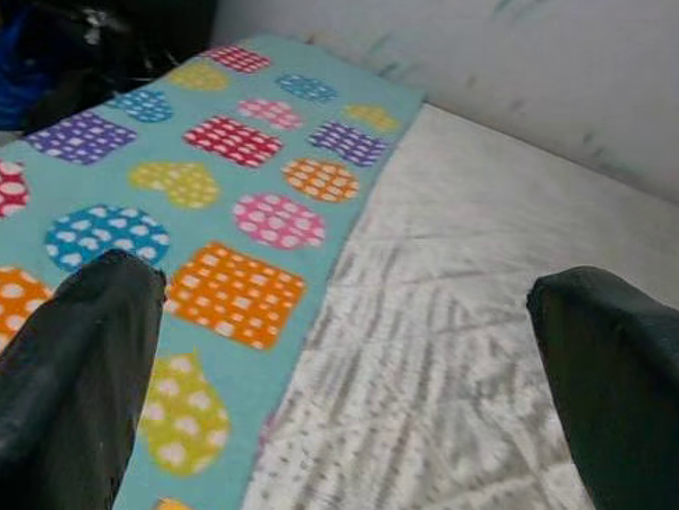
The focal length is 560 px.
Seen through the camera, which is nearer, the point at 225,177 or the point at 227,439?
the point at 227,439

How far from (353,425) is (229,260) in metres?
0.24

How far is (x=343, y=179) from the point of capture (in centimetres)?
88.3

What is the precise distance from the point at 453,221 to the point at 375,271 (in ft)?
0.76

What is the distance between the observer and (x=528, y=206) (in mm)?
1031

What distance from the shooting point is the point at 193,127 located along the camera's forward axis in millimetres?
863

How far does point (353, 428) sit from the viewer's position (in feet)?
1.68

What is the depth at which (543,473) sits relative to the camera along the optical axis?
0.55 m

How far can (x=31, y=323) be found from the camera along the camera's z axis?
67 millimetres

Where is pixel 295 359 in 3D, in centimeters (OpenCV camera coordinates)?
(-4.4, 10.2, 55.1)

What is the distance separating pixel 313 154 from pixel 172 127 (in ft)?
0.73

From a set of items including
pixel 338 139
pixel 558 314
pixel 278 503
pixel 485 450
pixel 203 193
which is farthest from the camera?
pixel 338 139

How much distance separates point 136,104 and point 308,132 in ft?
0.93

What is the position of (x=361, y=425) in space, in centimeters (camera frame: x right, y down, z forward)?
(1.9, 15.6, 51.8)

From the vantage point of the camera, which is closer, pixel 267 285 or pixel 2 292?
pixel 2 292

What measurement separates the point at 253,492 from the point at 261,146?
57.0 cm

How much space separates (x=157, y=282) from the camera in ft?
0.32

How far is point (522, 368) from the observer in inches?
25.96

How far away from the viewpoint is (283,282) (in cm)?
63.9

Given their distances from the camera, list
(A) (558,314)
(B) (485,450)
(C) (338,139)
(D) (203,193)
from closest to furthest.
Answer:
1. (A) (558,314)
2. (B) (485,450)
3. (D) (203,193)
4. (C) (338,139)

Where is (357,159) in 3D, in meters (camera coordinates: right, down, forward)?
(0.028, -0.159, 0.955)

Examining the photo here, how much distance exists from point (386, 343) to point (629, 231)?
69.2 cm
